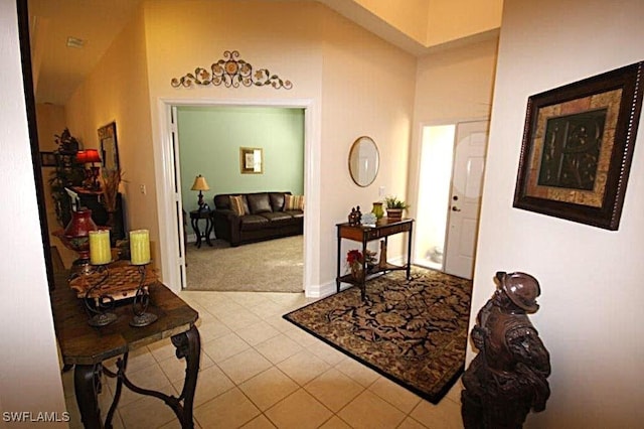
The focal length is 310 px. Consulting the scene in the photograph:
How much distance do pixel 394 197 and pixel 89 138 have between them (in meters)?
5.96

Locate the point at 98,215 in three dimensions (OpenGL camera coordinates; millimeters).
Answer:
(-3047, -7, -4168)

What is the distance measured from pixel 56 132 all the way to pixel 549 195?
1052 centimetres

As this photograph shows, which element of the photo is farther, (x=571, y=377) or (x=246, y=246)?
(x=246, y=246)

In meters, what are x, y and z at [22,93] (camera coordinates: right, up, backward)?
(-0.84, 0.34, -0.86)

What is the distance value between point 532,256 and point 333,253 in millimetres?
2369

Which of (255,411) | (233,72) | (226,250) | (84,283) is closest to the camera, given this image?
(84,283)

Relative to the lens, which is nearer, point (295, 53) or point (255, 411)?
point (255, 411)

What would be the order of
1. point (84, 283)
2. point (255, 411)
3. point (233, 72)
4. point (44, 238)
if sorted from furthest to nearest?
1. point (233, 72)
2. point (255, 411)
3. point (84, 283)
4. point (44, 238)

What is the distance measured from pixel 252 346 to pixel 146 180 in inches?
90.2

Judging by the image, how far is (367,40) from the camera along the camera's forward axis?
355cm

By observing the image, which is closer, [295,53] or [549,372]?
[549,372]

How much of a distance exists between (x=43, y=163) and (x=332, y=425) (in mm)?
8615

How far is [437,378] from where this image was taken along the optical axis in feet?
6.91

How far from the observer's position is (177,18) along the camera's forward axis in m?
2.97

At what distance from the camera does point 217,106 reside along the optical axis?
320 centimetres

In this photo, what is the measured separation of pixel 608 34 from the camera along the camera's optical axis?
3.46 feet

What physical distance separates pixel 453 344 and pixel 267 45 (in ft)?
10.6

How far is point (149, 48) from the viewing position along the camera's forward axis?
3.03 meters

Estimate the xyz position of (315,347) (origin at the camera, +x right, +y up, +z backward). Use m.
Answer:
(-0.05, -1.07, -2.46)

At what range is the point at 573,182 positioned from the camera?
1.14 m

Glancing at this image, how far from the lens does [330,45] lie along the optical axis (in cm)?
316

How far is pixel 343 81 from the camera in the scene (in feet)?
11.0
